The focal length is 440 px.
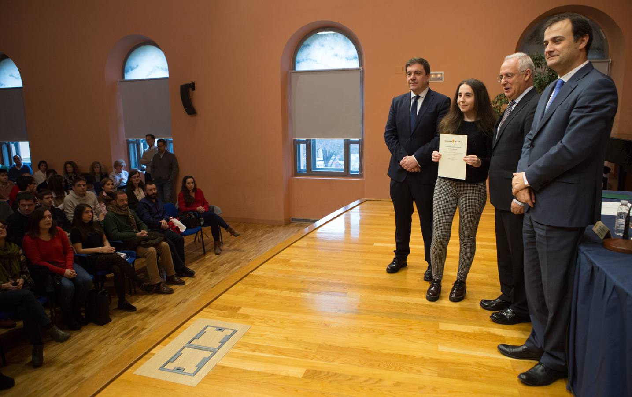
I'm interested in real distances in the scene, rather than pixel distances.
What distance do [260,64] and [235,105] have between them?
765 mm

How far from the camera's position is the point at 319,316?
2.46m

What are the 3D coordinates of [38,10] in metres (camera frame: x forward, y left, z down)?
(7.79, 4.88, -3.31)

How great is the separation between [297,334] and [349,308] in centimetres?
41

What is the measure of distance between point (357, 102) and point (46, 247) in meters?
4.64

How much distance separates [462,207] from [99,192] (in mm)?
6604

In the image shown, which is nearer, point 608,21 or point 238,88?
point 608,21

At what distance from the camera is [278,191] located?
7.18 meters

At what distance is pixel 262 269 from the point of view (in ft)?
10.5

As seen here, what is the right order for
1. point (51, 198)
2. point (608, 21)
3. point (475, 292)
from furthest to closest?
point (608, 21) → point (51, 198) → point (475, 292)

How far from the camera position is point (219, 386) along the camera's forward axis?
6.07 feet

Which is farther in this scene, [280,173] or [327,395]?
[280,173]

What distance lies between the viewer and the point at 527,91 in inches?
81.7

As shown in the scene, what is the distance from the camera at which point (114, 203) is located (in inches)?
184

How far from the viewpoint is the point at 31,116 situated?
8211 mm

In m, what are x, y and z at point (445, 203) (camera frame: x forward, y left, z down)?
(2.46, -0.72, 0.03)

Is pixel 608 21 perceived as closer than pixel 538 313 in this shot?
No

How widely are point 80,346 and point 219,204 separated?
14.2 feet

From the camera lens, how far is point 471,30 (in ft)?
19.4

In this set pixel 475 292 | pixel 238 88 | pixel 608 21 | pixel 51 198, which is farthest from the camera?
pixel 238 88

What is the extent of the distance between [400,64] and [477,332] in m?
4.77

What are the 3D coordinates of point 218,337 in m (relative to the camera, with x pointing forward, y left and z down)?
(2.24, 0.50, 0.70)

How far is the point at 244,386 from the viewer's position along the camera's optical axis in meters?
1.85
